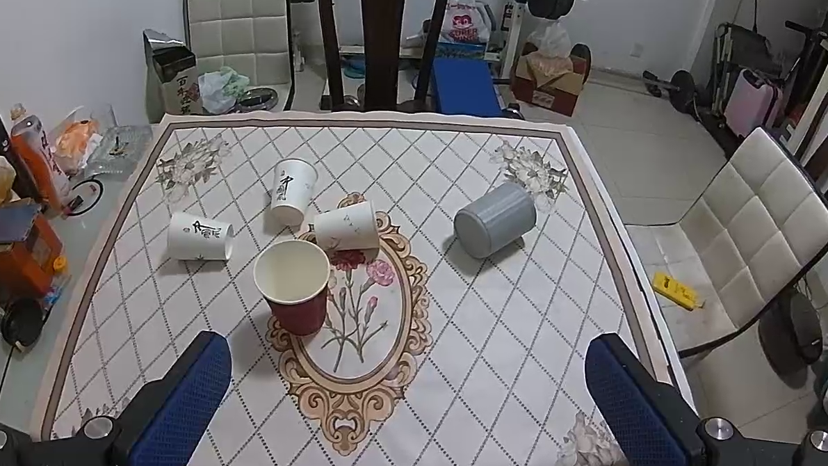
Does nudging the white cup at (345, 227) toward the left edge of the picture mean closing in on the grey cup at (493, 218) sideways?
No.
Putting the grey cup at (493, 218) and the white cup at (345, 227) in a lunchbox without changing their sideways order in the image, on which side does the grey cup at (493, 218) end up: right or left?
Right.
